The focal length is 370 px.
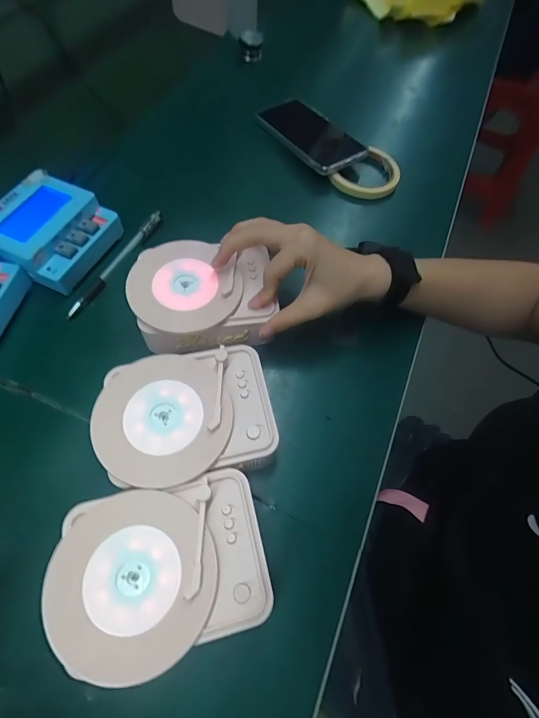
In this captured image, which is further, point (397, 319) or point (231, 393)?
point (397, 319)

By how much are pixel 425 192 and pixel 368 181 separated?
35.47 inches

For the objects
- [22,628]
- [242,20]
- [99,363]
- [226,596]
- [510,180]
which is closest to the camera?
[226,596]

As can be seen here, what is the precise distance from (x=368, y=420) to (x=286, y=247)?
174mm

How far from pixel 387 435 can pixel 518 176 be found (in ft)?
5.239

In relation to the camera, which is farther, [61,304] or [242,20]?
[242,20]

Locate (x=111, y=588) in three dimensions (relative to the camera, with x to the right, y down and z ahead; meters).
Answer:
(-0.096, 0.140, 0.225)

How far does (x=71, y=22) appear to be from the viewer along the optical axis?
0.779 metres

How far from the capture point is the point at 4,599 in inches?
10.21

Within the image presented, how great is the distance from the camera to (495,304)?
363 mm

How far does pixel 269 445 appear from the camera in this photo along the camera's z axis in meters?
0.277

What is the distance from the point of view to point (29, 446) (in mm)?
309

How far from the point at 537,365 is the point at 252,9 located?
738mm

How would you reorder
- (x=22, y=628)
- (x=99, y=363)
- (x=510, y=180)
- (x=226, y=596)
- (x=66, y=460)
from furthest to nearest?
(x=510, y=180) → (x=99, y=363) → (x=66, y=460) → (x=22, y=628) → (x=226, y=596)

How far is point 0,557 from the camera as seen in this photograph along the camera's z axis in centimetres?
27.0

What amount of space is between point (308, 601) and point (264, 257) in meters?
0.289

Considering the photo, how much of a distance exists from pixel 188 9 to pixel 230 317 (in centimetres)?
72.4

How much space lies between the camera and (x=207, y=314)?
31.9 centimetres

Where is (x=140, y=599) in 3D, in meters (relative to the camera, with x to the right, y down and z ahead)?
(-0.078, 0.146, 0.223)

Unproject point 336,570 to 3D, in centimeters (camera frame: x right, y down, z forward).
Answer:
(5.1, 16.0, 27.7)

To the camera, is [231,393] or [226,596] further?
[231,393]

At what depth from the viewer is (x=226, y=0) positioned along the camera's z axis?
63.0 centimetres

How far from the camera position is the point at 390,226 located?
54.59 inches
